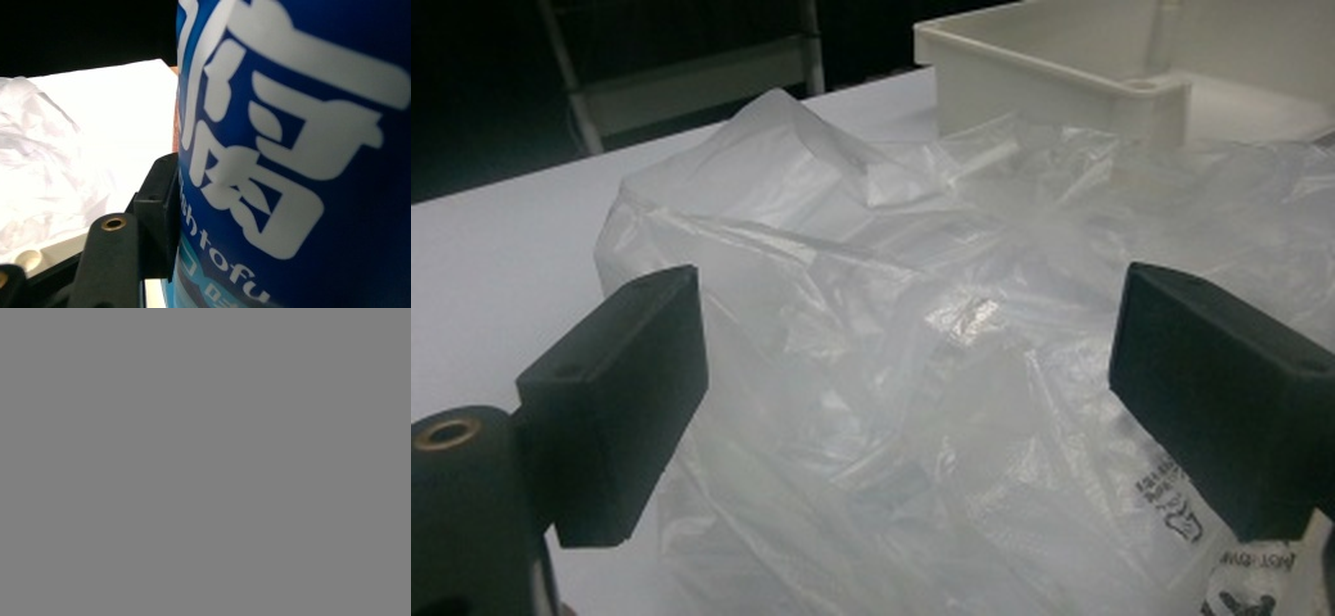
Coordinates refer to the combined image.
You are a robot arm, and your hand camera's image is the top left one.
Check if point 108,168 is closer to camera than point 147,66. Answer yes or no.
yes
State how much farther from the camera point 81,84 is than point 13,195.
The gap is 21.0 centimeters.
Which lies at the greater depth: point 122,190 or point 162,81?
point 162,81
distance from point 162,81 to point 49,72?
Close to 22.3 centimeters.
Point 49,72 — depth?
It's about 55.7 centimeters away.
